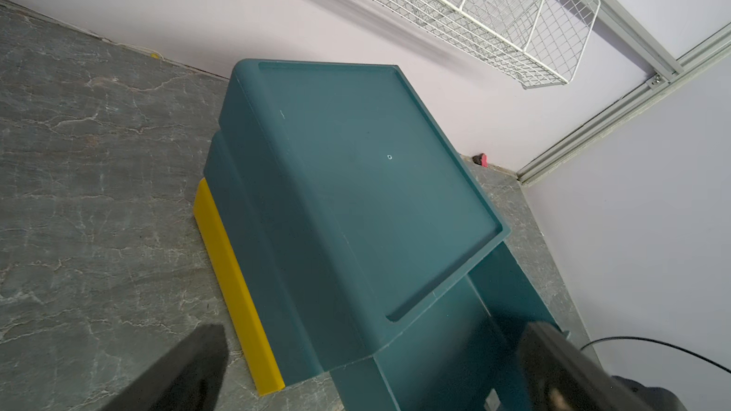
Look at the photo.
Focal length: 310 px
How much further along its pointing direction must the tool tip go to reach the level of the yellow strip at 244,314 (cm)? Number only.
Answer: 14.1
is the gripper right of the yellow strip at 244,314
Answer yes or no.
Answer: Yes.
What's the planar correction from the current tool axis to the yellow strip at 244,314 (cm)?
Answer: left by 11.7, then down by 16.6
